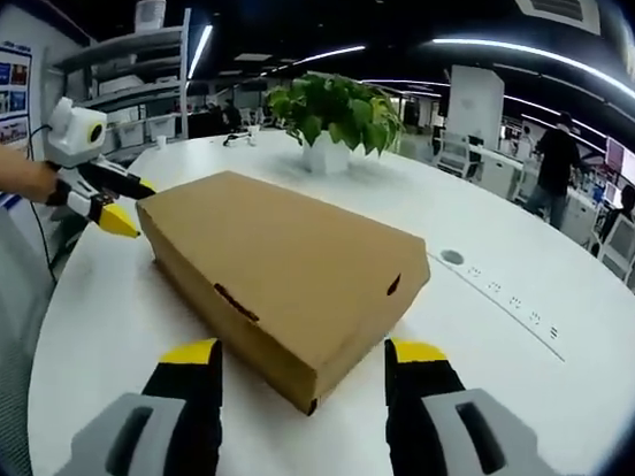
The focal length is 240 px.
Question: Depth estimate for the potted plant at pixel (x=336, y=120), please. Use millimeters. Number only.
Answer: 548

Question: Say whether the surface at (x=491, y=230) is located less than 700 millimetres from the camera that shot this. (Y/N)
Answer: Y.

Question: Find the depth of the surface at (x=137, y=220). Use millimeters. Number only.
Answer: 388

